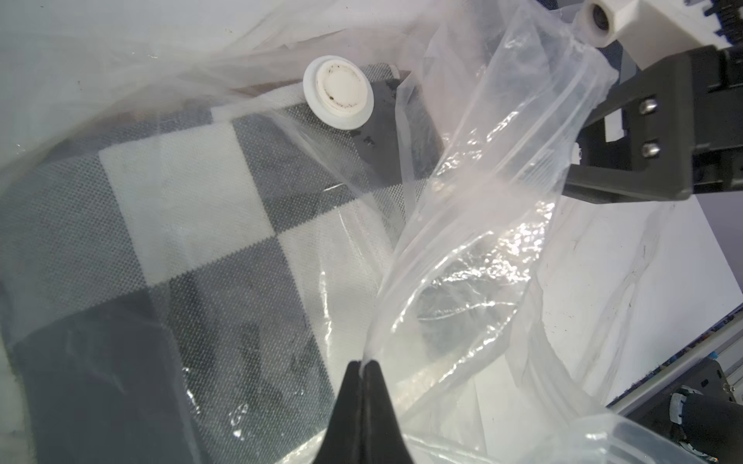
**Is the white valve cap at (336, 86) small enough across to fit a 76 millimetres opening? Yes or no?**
Yes.

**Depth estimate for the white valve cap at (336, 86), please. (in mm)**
194

